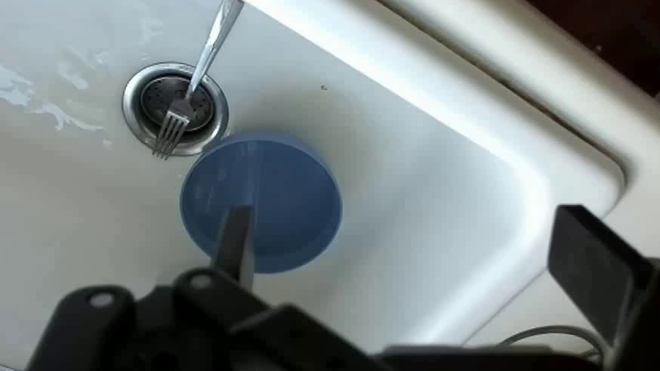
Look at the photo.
Kindly provide the distance between the sink near 17,225 and the spot at pixel 534,226. Measure in inches. Answer in a sentence. Answer: The segment joining the sink near 17,225 and the spot at pixel 534,226 has a length of 22.2 inches.
Can you estimate how far the spot at pixel 239,272 is from the spot at pixel 616,161 in inches? Answer in a sentence. Answer: A string stretched from the spot at pixel 616,161 to the spot at pixel 239,272 would measure 15.6 inches.
Q: distance between the spot at pixel 488,266 and the spot at pixel 510,213 in inches? Reply in plain English. Answer: Straight-line distance, the spot at pixel 488,266 to the spot at pixel 510,213: 2.2 inches.
Which of the two, the sink near 17,225 or the spot at pixel 616,161, is further from the camera? Answer in a sentence. Answer: Comparing the sink near 17,225 with the spot at pixel 616,161, the object at greater depth is the sink near 17,225.
How far is the spot at pixel 101,258 from the spot at pixel 478,60 in inches? Answer in a sentence. Answer: The distance from the spot at pixel 101,258 to the spot at pixel 478,60 is 20.7 inches.
what is distance of the spot at pixel 510,213 to the camera
Measure in inches. Answer in a sentence. Answer: The spot at pixel 510,213 has a depth from the camera of 19.0 inches.
How far is the spot at pixel 534,226 from me, looking through this camera in inches? Answer in a sentence. Answer: The estimated depth of the spot at pixel 534,226 from the camera is 18.2 inches.
